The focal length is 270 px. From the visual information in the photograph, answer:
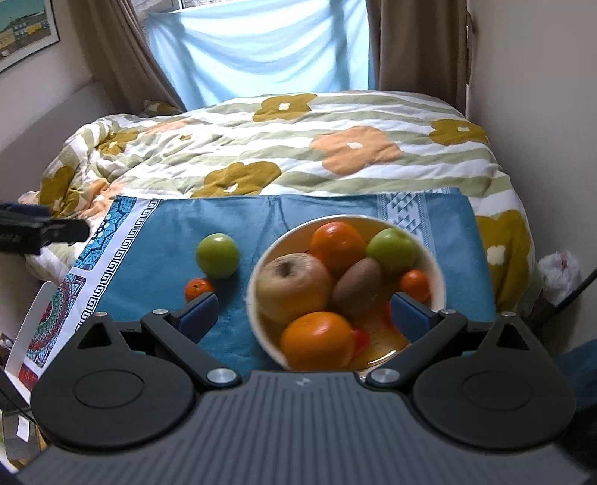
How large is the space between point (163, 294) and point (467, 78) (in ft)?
5.00

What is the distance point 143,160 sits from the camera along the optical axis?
3.508 feet

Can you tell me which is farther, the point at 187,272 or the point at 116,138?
the point at 116,138

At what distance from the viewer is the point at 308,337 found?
0.21 metres

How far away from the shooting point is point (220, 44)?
133.3 cm

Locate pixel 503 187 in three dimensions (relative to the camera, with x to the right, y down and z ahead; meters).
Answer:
(0.546, -0.114, 0.605)

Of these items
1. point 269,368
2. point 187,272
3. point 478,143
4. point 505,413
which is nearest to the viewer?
point 505,413

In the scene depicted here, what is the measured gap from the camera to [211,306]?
0.384ft

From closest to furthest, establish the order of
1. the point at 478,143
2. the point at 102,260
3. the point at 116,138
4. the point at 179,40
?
the point at 102,260, the point at 478,143, the point at 116,138, the point at 179,40

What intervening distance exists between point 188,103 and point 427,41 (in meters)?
1.51

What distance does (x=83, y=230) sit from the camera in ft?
0.58

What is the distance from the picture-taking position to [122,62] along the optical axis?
128.4 cm

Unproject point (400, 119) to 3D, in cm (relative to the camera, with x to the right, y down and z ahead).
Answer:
(38.0, -42.3, 96.9)

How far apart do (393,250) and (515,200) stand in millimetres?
547

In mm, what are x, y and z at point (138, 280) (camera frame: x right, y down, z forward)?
(-242, 76, 359)

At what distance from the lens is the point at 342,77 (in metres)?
1.44

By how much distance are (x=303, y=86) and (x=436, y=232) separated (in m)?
1.44

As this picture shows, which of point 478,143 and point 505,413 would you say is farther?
point 478,143

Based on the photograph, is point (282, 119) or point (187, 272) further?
point (282, 119)

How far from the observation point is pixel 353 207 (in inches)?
16.05

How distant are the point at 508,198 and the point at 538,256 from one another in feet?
1.15

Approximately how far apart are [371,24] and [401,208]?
1.26 m

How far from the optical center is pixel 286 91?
1524mm
